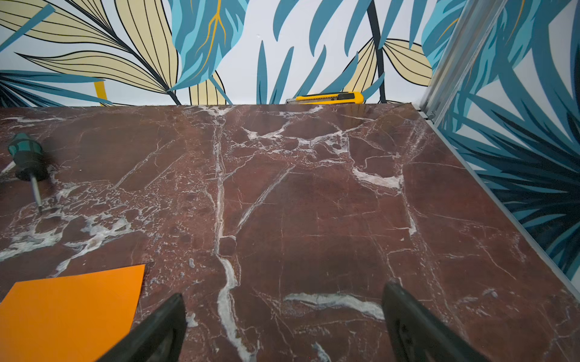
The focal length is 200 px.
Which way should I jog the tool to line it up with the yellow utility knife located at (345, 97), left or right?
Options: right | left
right
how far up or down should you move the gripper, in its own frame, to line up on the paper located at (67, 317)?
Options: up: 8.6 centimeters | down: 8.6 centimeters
down: 8.6 centimeters
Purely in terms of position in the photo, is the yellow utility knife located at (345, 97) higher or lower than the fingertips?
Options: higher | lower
higher
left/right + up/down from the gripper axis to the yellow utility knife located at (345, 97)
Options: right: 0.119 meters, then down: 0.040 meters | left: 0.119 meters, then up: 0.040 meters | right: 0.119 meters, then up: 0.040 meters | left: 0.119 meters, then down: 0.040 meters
right: 0.119 meters, then up: 0.040 meters
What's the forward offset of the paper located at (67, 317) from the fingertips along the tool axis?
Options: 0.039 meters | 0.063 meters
0.039 meters
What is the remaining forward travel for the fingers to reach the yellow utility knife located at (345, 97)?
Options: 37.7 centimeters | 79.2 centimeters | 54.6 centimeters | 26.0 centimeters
37.7 centimeters
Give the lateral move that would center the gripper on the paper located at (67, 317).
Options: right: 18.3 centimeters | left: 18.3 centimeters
left: 18.3 centimeters
